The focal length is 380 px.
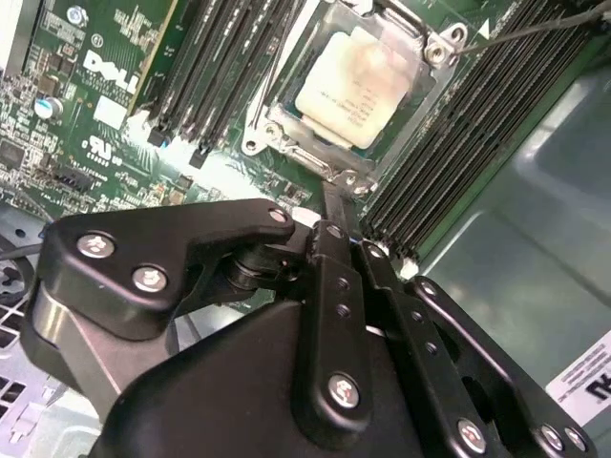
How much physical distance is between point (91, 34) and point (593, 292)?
0.232m

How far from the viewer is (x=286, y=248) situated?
0.364 feet

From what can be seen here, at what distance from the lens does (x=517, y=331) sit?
15.1 cm

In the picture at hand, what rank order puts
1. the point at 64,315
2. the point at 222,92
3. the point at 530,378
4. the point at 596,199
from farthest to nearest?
the point at 222,92 → the point at 596,199 → the point at 530,378 → the point at 64,315

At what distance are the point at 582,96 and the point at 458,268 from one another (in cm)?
10.4

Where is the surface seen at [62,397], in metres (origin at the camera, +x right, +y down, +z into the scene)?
(-0.099, 0.070, 0.153)

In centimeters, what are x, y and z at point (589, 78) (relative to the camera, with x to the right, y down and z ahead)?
(14.0, -7.3, 18.4)

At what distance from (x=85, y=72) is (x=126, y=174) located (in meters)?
0.051

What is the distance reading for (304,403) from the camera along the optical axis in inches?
2.37

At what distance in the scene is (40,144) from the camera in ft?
0.628

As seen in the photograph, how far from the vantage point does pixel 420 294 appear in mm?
115

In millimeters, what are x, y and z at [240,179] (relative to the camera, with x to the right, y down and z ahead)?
(-34, -25, 203)

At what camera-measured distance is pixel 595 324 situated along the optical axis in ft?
0.413

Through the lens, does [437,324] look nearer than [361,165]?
Yes

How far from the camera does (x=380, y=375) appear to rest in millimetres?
80

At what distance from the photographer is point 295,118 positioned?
0.184 metres

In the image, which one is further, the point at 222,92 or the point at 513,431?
the point at 222,92

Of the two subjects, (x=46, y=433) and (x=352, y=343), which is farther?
(x=46, y=433)

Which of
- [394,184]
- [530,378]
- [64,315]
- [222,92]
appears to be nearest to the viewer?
[64,315]

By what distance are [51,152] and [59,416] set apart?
12.7 centimetres

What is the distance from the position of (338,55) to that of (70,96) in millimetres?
131

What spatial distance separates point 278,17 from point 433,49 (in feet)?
0.237

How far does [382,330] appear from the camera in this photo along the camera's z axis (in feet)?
0.315
